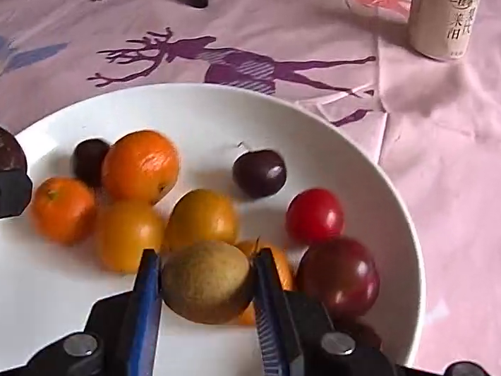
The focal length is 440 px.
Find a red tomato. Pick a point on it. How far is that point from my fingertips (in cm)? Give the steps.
Where the fingertips would meet: at (213, 272), depth ≈ 12.9 cm
Red tomato: at (315, 214), depth ≈ 21.1 cm
Forward = object depth − fingertip depth = 21.1 − 12.9 = 8.2 cm
Right of the fingertips ≈ 5.1 cm
Down from the fingertips ≈ -0.6 cm
Straight-line distance = √(forward² + right² + down²) = √(8.2² + 5.1² + (-0.6)²) = 9.7 cm
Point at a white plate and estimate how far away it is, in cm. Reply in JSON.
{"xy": [47, 306], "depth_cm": 20.8}
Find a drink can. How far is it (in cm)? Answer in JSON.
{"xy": [444, 6], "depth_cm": 32.4}
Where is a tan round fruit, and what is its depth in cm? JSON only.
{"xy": [206, 281], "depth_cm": 10.7}
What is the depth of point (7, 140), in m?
0.172
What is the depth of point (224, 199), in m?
0.213
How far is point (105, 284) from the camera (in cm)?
21.7
